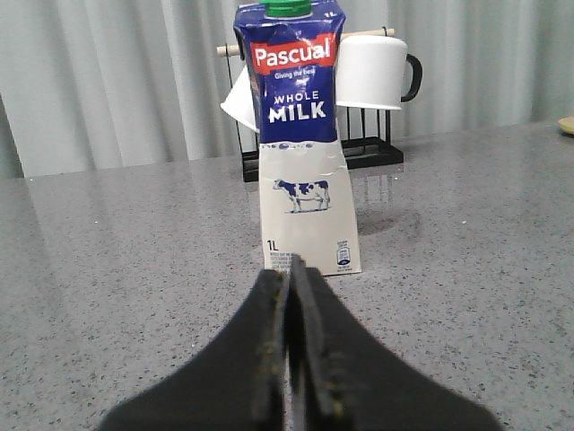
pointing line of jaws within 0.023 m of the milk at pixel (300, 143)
yes
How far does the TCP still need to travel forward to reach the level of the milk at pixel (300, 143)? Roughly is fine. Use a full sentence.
The forward distance from the fingertips along the tool axis to the milk at pixel (300, 143) is 0.19 m.
